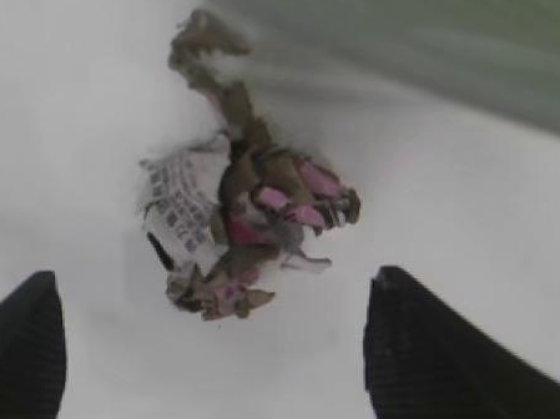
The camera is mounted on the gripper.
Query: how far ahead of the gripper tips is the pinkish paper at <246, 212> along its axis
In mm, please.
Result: approximately 14 mm
